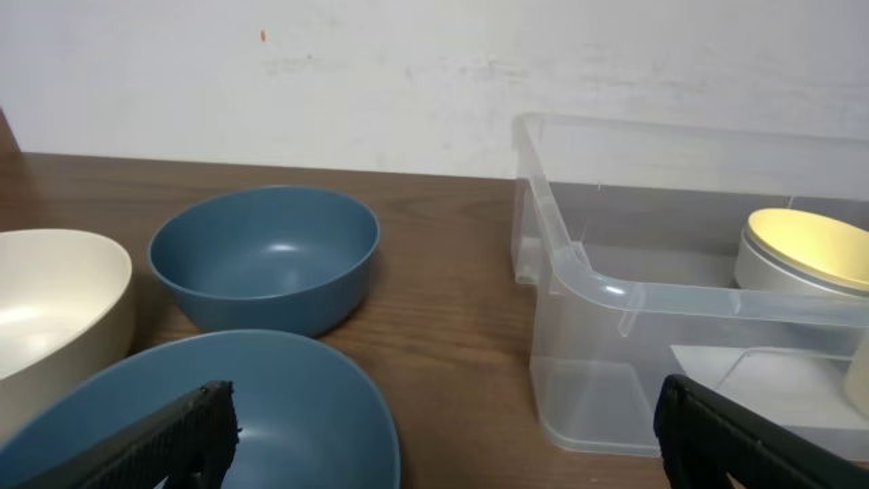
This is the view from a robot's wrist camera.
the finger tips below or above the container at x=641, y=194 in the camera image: below
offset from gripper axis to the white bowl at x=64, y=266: left by 28 cm, then down by 9 cm
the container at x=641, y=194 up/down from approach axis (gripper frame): down by 8 cm
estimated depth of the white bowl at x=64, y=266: 33 cm
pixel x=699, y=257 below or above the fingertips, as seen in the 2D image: above
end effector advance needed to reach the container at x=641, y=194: 35 cm
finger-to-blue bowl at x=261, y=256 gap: 35 cm
